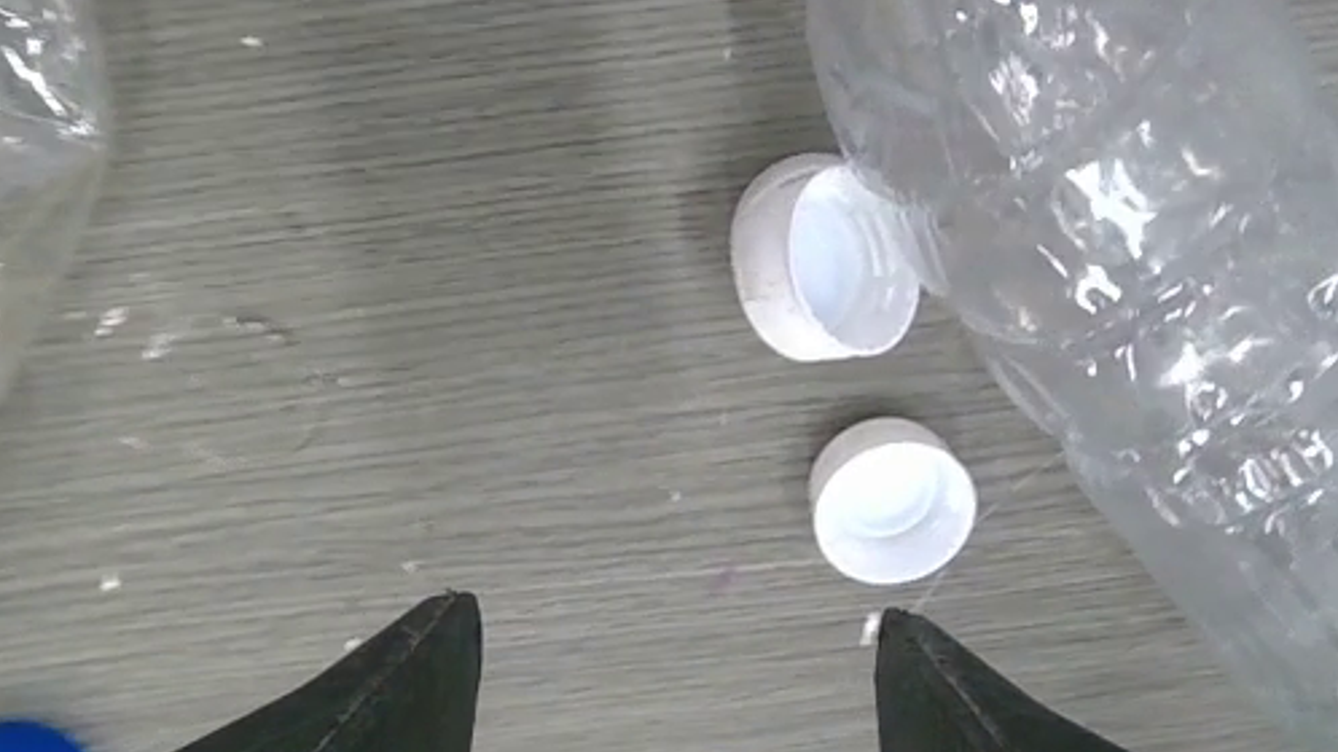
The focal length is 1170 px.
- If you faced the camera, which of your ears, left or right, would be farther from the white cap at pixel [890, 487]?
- right
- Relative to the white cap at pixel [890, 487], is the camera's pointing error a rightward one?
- no
